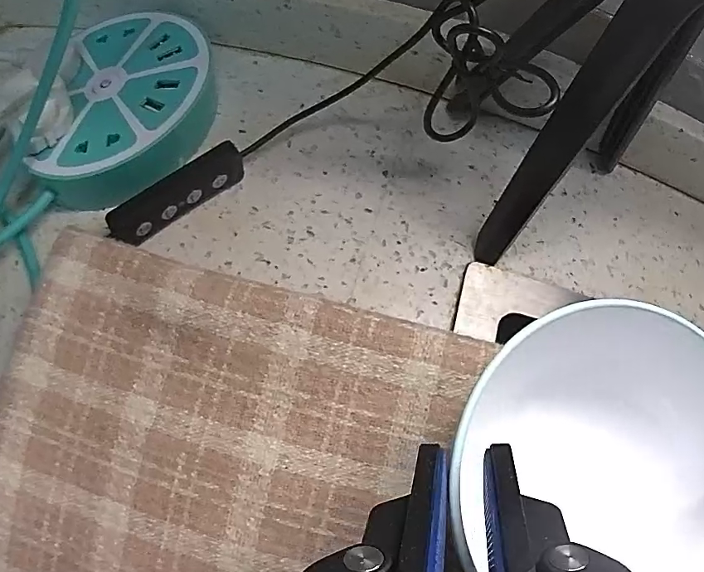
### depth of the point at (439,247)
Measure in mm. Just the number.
239

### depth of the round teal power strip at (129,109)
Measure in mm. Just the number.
225

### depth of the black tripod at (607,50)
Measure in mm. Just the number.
144

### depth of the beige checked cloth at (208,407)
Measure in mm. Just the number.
173

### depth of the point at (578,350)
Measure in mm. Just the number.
143

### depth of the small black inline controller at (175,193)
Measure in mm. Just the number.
221

